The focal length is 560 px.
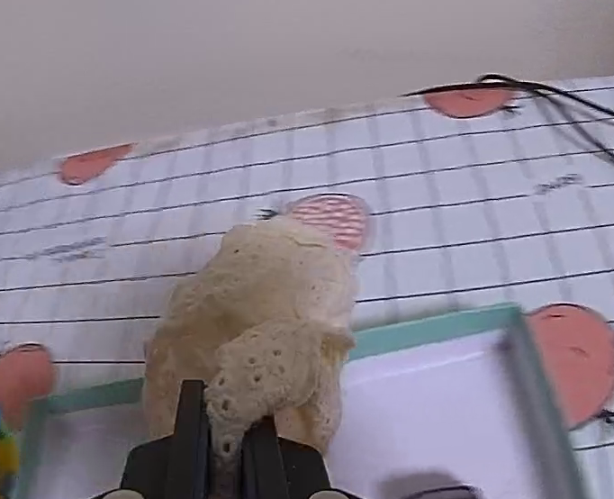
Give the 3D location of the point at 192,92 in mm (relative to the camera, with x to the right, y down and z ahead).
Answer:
(-88, -125, 421)

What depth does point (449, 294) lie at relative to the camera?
0.265 m

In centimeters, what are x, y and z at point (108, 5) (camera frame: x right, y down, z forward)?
(-14.3, -18.6, 37.0)

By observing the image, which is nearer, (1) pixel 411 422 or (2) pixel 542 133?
(1) pixel 411 422

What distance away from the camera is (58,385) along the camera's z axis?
0.273 m

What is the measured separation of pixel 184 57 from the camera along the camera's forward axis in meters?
0.400

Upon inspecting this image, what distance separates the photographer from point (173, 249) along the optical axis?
32.4 centimetres

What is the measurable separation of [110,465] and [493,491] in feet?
0.543

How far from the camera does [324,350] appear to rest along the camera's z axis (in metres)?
0.134

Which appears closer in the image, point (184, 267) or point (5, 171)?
point (184, 267)

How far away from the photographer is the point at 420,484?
204 mm

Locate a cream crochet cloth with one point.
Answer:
(261,336)

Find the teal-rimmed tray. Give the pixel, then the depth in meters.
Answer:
(540,390), 0.196 meters

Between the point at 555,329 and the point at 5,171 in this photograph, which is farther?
the point at 5,171

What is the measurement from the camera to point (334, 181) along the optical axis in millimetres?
335

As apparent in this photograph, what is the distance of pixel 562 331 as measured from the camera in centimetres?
23.9

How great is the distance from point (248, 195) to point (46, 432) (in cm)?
18.4

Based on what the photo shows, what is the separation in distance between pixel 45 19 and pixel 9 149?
0.484ft

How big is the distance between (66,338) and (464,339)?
0.217 metres
